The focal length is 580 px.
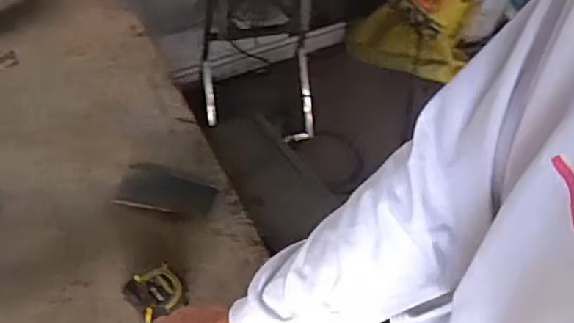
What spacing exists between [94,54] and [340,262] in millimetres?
721

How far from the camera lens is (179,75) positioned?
2.08 metres

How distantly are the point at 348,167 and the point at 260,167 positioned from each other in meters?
0.88

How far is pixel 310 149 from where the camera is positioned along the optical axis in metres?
1.93

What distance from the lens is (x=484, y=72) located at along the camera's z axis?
1.317 feet

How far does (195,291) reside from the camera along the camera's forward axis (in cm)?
77.3

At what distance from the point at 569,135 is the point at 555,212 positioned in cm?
4.5

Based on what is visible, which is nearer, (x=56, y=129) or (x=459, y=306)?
(x=459, y=306)

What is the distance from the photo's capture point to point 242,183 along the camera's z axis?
1042 mm

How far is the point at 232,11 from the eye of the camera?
1702 mm

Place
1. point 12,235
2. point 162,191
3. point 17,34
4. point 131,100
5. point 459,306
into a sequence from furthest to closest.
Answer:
point 17,34
point 131,100
point 162,191
point 12,235
point 459,306

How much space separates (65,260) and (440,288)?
1.614ft

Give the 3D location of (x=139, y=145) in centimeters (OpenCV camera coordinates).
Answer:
(-23.5, -2.5, 90.6)

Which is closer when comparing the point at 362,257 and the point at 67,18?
the point at 362,257

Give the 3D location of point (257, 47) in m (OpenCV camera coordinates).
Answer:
(-0.112, -0.424, 2.134)

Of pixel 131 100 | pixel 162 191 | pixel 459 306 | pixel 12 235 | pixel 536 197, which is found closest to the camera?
pixel 536 197

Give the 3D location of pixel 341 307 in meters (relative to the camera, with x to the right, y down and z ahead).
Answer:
(0.046, 0.125, 0.517)

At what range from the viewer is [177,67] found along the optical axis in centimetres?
205.4

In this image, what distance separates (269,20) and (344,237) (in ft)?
4.74

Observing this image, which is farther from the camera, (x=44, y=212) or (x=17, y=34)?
(x=17, y=34)

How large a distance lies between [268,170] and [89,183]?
0.35 m

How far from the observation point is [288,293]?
20.32 inches

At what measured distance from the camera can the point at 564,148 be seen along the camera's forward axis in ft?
1.02
